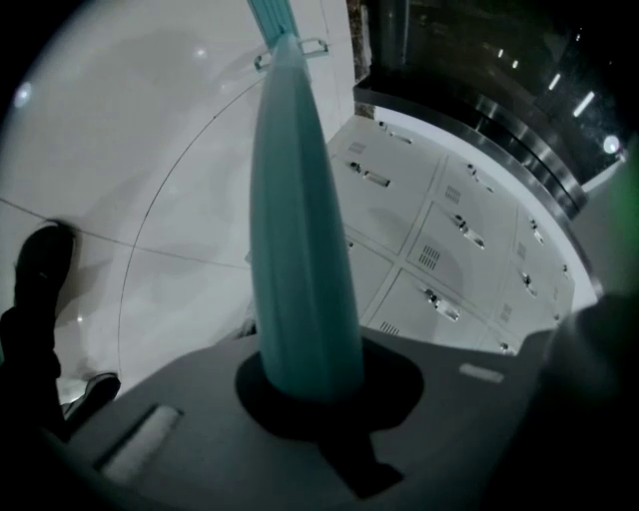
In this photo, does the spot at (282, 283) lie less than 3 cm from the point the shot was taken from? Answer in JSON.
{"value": false}

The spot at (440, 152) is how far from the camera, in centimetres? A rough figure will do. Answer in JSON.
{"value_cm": 49}

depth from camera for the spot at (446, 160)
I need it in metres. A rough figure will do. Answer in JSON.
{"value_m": 0.48}

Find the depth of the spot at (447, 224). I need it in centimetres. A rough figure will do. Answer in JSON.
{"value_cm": 44}

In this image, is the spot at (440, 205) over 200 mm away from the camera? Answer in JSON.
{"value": true}

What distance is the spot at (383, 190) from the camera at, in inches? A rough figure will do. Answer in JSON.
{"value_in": 20}

